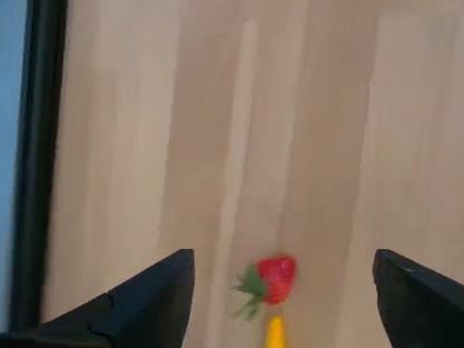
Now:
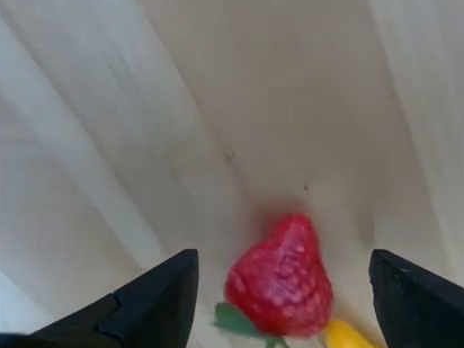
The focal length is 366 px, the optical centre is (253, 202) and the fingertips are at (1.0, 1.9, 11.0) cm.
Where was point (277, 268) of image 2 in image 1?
[278, 271]
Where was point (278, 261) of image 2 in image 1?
[281, 268]
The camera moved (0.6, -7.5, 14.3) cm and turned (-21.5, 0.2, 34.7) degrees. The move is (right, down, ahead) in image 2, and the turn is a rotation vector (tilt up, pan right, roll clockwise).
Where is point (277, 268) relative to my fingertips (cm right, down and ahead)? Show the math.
Same point in image 1: (278, 271)
Lens distortion: small
With the camera's turn undone = (278, 271) rotated by (21.5, -0.2, -34.7) degrees = (271, 114)
Parallax in y = 114 − 268 = -154 px
Pixels from centre = 114 − 202 = -88 px
Depth = (focal length × move down − pixels from centre × move ahead) ÷ parallax = (366 × (-7.5) − (-88) × 14.3) ÷ (-154) = (-2745 − (-1258.4)) ÷ (-154) = -1486.6 ÷ (-154) = 9.7 cm
Right of the camera = (x − centre x) × depth ÷ focal length = (277 − 253) × 9.7 ÷ 366 = 0.6 cm
Down from the camera = (y − centre y) × depth ÷ focal length = (268 − 202) × 9.7 ÷ 366 = 1.7 cm
From the fingertips = (right, down, depth) − fingertips = (0.6, 1.7, 9.7) − (1.0, 1.9, 11.0) = (-0.4, -0.2, -1.3) cm
Would the fingertips close on that exact spot? yes
